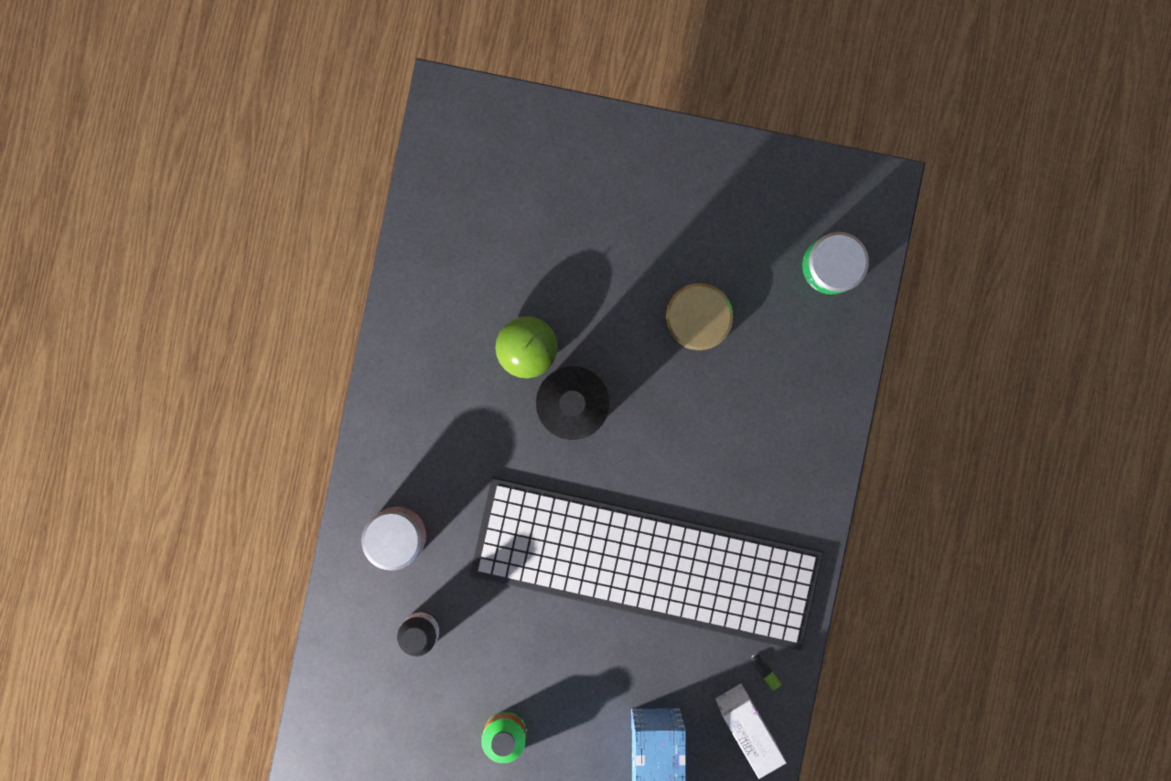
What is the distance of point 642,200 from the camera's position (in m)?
3.41

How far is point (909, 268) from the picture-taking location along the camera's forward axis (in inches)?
167.73

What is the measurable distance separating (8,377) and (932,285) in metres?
1.48

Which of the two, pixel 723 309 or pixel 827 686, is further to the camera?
pixel 827 686

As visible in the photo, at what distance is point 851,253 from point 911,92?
102.4 cm

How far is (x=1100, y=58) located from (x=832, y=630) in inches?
39.65

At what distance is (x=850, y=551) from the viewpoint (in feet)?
13.98

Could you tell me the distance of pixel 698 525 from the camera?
133.80 inches

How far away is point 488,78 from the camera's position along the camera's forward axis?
3.41 meters

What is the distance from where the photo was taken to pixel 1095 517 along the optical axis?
4.26 meters

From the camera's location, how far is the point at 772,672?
3.40 meters

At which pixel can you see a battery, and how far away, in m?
(765, 671), 3.399 m

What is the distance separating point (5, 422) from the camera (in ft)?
13.98

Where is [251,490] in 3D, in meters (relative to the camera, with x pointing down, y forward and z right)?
(0.160, 4.262, -0.534)

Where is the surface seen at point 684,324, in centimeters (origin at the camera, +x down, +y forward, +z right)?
(-8.4, 337.6, 12.6)

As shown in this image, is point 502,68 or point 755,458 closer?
point 755,458

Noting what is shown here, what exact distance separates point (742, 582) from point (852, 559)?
35.28 inches

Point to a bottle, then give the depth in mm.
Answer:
[572, 402], 3101 mm
